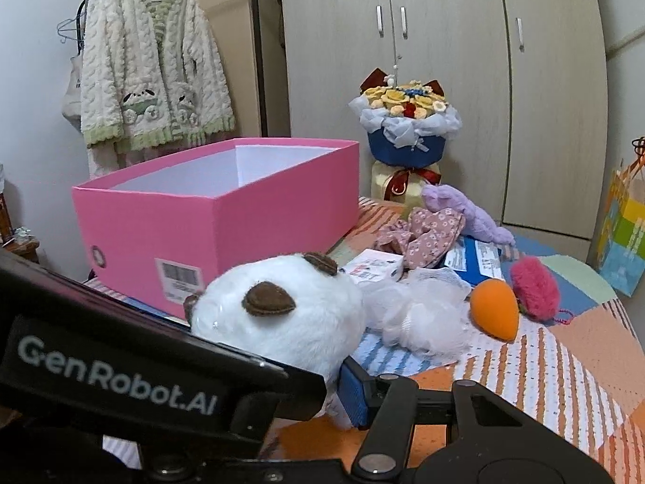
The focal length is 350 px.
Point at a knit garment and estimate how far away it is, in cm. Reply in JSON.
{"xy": [153, 78], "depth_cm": 93.9}
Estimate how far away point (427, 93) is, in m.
0.70
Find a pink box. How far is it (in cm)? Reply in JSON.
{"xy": [163, 225], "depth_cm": 24.5}
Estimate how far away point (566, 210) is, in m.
0.78
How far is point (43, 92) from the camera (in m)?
1.15
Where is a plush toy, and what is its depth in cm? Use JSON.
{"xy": [289, 310], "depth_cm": 12.0}
